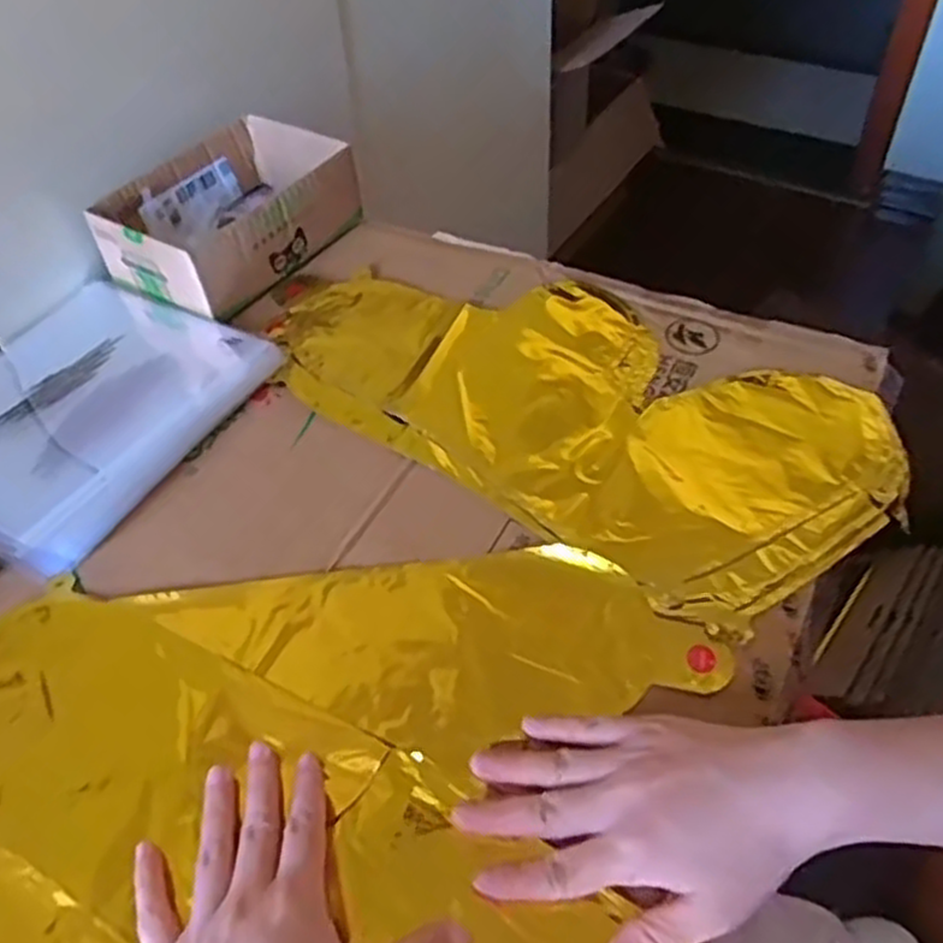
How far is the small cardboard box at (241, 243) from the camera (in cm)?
69.2
